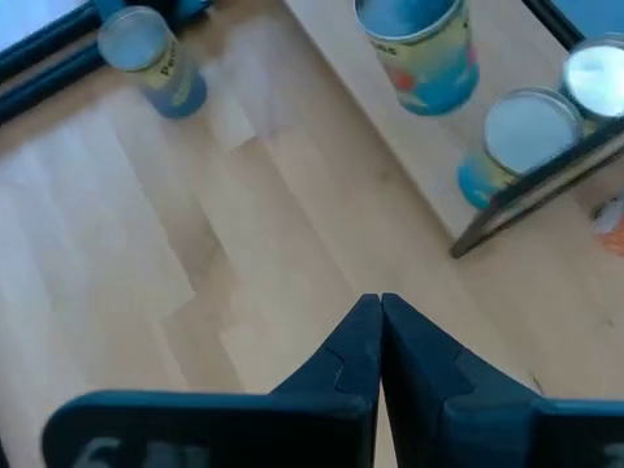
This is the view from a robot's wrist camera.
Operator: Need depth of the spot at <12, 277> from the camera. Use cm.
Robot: 48.2 centimeters
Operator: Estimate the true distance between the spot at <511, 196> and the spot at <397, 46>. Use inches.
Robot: 5.3 inches
